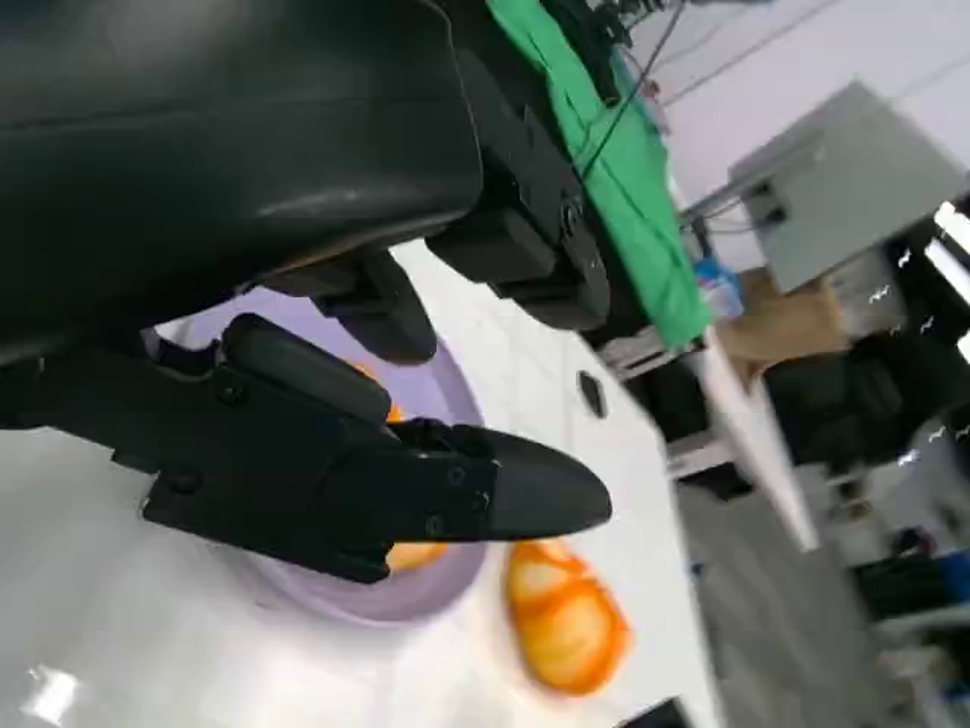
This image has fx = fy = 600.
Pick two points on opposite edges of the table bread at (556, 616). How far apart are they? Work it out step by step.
True size ≈ 6.9 cm
Endpoints: (513, 633), (613, 596)
Size in pixels = √((613 − 513)² + (633 − 596)²) = 107 px
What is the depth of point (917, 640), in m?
4.54
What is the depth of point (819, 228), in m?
1.18
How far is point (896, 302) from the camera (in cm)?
507.9
